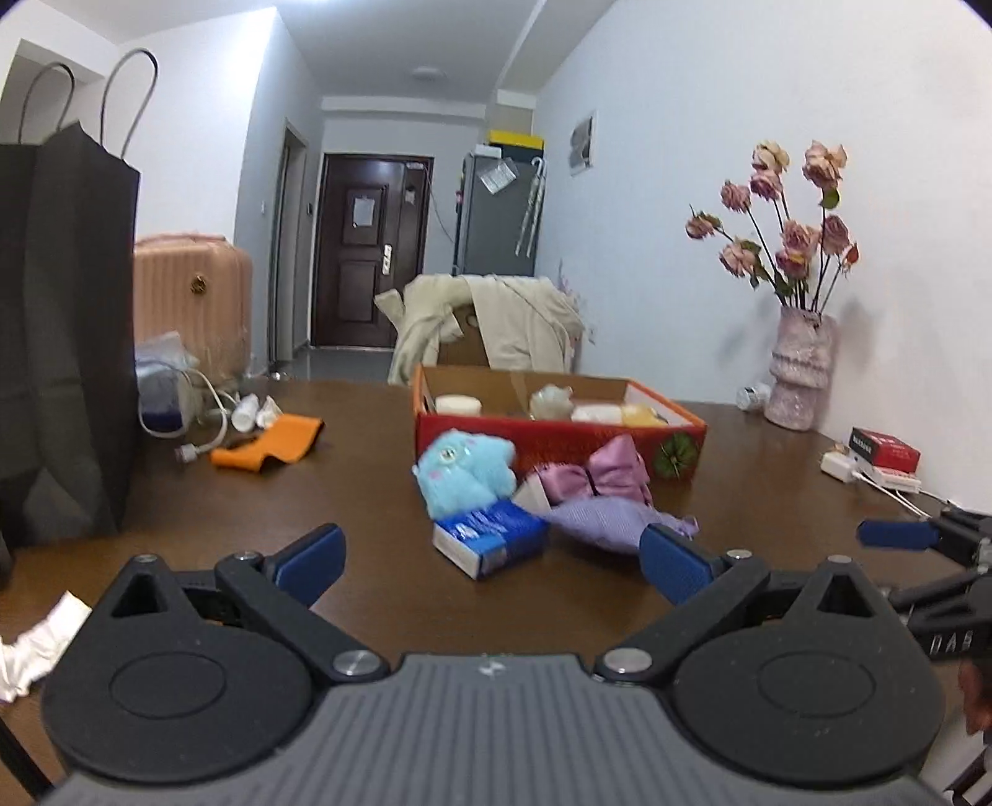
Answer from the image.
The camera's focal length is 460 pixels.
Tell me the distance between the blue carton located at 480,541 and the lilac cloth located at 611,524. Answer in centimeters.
Around 9.6 cm.
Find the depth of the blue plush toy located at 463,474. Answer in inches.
Around 15.4 in.
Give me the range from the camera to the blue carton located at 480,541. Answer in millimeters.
Around 322 mm.
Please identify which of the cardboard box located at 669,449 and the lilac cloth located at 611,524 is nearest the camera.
The lilac cloth.
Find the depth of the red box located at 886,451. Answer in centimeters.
Around 53.0 cm.
